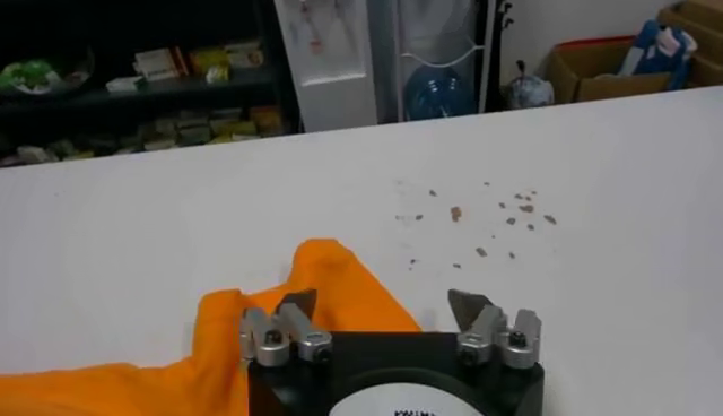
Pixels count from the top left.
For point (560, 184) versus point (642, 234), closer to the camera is point (642, 234).
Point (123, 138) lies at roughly 68.8 inches from the camera.
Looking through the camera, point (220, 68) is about 58.4 inches away.
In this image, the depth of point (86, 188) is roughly 15.1 inches.
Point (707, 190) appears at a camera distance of 11.2 inches.
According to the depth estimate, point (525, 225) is 10.9 inches from the camera.
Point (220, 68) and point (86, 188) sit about 49.6 inches from each other.
